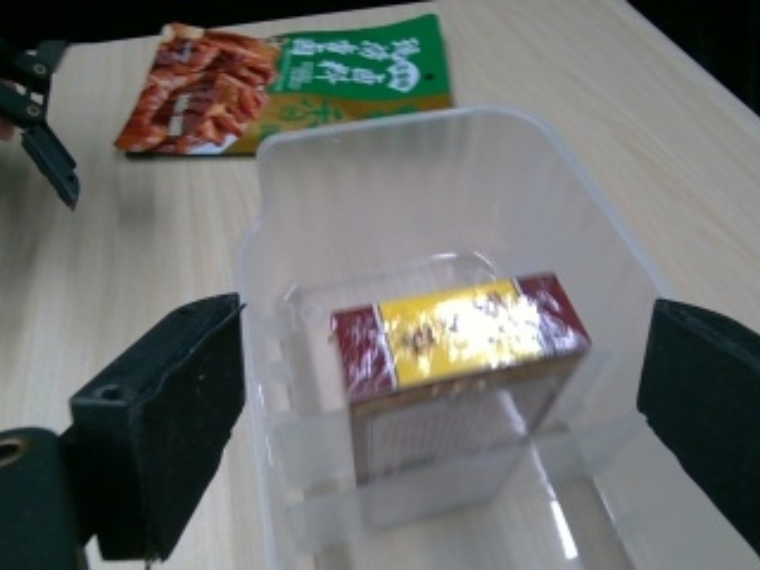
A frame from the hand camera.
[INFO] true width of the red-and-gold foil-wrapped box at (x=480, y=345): 57 mm
